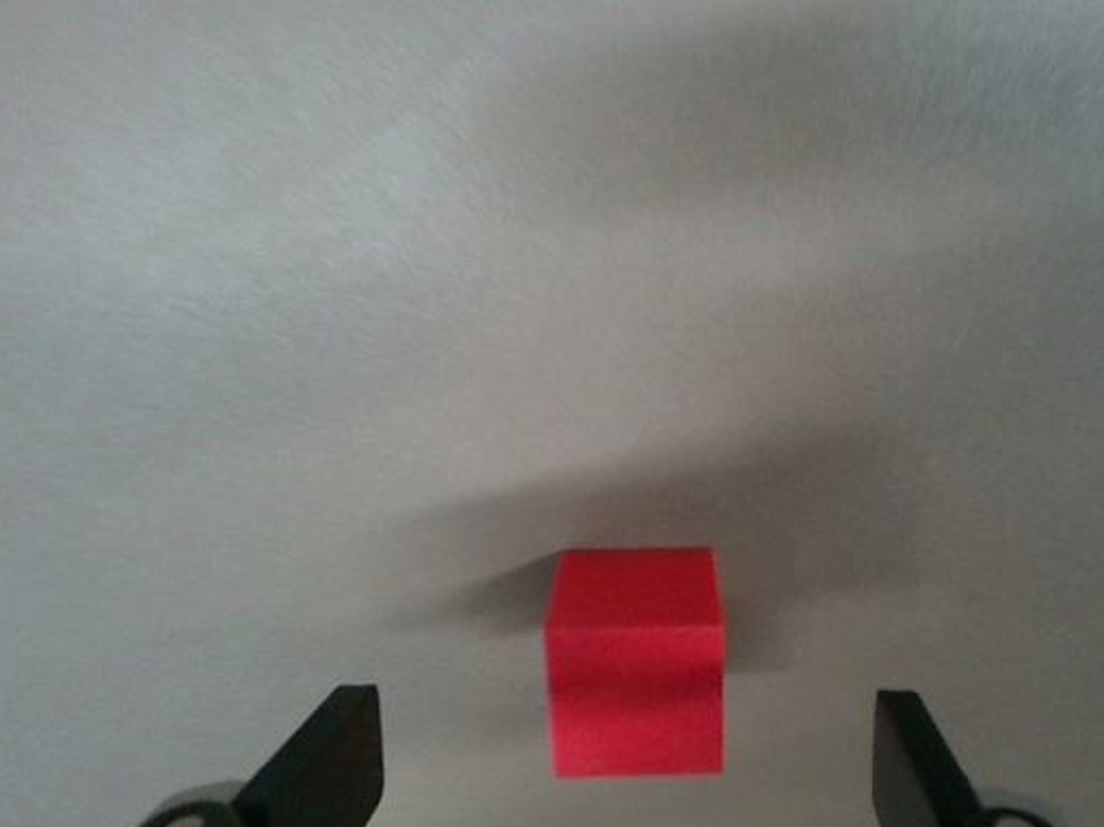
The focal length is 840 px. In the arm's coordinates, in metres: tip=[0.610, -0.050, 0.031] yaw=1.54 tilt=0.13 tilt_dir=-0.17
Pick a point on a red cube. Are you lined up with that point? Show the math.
Red cube: pixel (639, 667)
Where the gripper would land: (627, 741)
Gap right in the picture ≈ 0.003 m
Gap up in the picture ≈ 0.018 m
Picture right, in the arm's axes = (cos(yaw), sin(yaw)) = (cos(1.54), sin(1.54)) = (0.031, 1.000)
Picture up, in the arm's axes = (-sin(yaw), cos(yaw)) = (-1.000, 0.031)
Move = gap right × picture right + gap up × picture up = 0.003 × (0.031, 1.000) + 0.018 × (-1.000, 0.031) = (-0.018, 0.004) m
Goal = tip + move = (0.610, -0.050) + (-0.018, 0.004) = (0.592, -0.046) m
Length of the move = √((-0.018)² + 0.004²) = 0.018 m
Lined up (within 0.02 m)? 0.018 < 0.02, so yes
